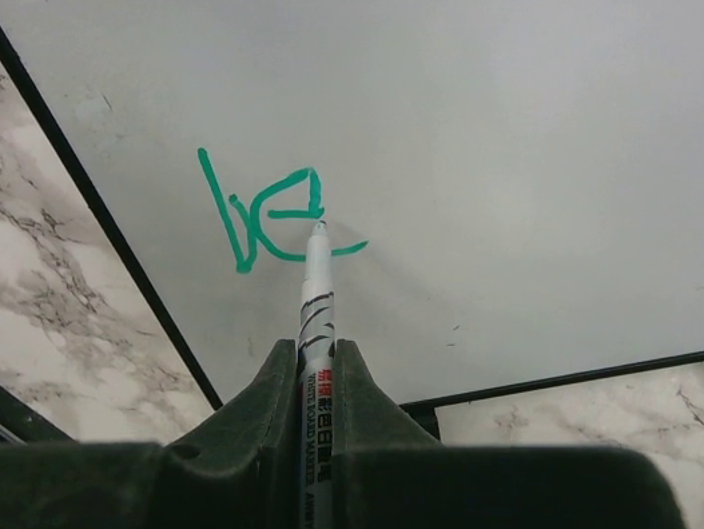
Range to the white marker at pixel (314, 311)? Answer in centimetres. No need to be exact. Close to 15 cm.
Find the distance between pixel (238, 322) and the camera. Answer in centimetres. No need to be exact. I'd say 22 cm.
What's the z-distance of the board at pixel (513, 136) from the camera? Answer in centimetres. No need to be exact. Depth: 18 cm.
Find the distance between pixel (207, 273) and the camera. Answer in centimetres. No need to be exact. That's 21 cm.
